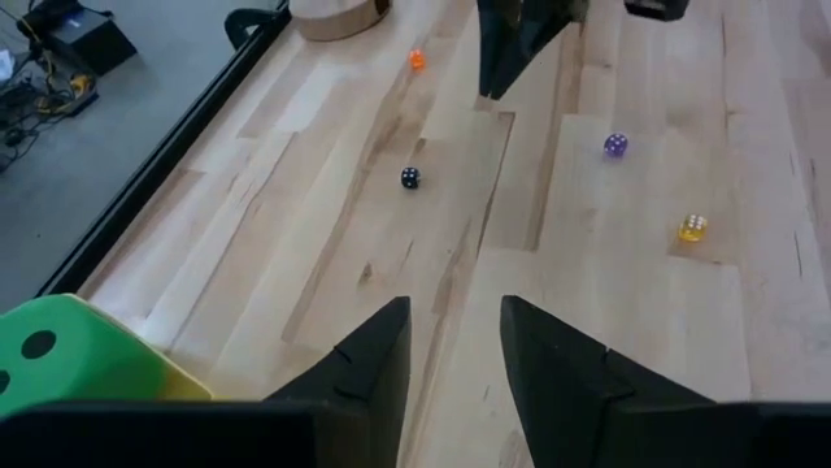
> Would the small black die at 410,176 lead if the bright green die at 73,358 and the small black die at 410,176 got reeled in toward the camera together?
no
> After mirroring the image top-to-bottom, is the bright green die at 73,358 on the left or right side?
left
> Suppose the small black die at 410,176 and the bright green die at 73,358 traded spots. Would the small black die at 410,176 then be nearer the camera than the bright green die at 73,358?
yes
> In the image, which direction should the bright green die at 73,358 be nudged to increase its distance from the small black die at 410,176, left or right?
left
